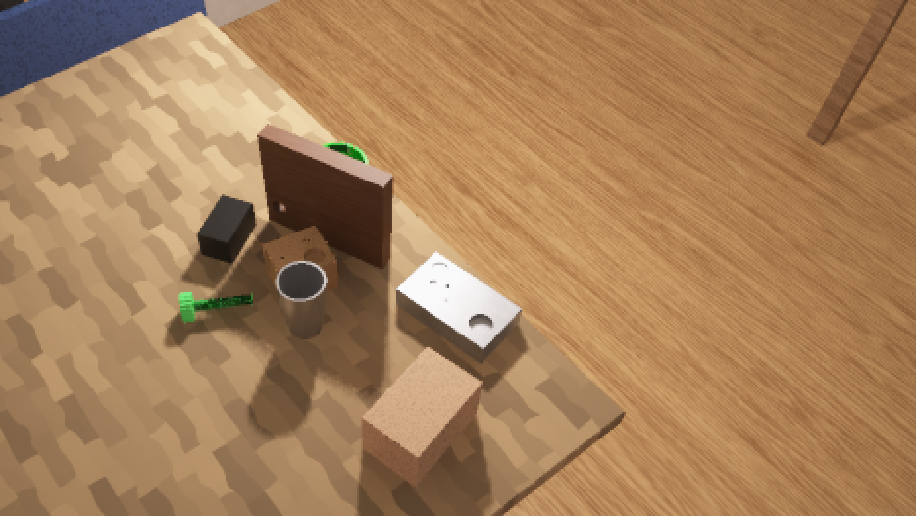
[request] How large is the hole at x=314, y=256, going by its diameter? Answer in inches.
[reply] 1.1 inches
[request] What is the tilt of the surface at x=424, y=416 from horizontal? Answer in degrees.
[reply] 0 degrees
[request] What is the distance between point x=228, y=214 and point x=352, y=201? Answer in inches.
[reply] 7.4 inches
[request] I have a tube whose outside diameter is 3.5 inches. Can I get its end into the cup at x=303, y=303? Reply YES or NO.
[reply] NO
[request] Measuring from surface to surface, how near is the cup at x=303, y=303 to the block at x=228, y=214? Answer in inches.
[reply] 4.6 inches
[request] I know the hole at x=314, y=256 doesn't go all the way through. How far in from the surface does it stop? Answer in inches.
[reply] 0.5 inches
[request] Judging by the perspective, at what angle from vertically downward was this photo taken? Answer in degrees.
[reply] 39 degrees
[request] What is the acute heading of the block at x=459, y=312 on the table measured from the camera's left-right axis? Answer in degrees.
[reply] 38 degrees
